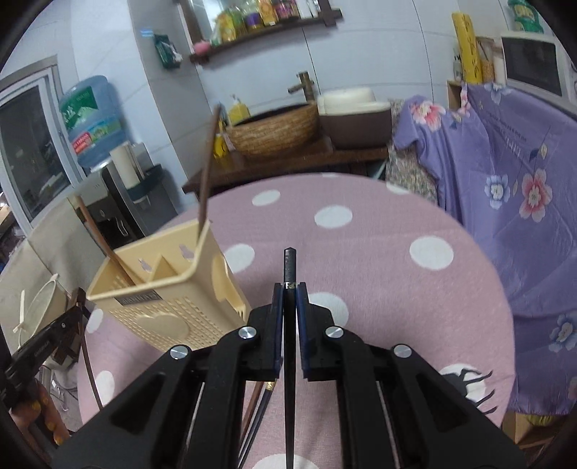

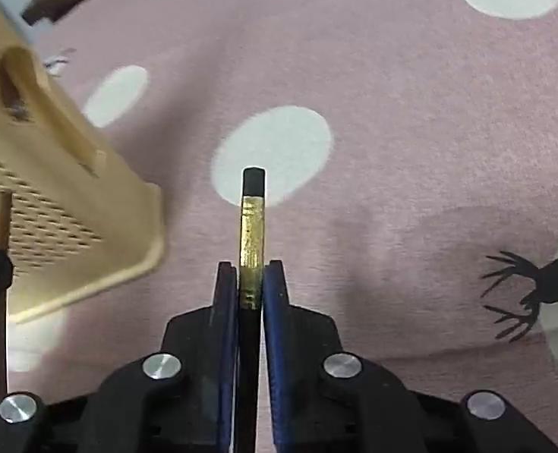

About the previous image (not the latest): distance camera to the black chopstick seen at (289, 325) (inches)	4.6
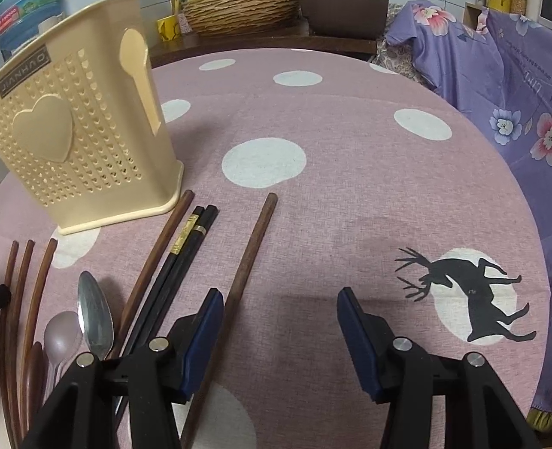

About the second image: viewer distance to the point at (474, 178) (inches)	7.6
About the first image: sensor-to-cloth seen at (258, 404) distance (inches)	7.1
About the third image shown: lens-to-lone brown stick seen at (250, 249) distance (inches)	6.4
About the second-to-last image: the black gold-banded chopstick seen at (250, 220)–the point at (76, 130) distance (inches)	5.1
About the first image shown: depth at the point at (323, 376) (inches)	2.6
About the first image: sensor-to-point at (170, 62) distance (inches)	25.2
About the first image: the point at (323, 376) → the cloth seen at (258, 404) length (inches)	7.0
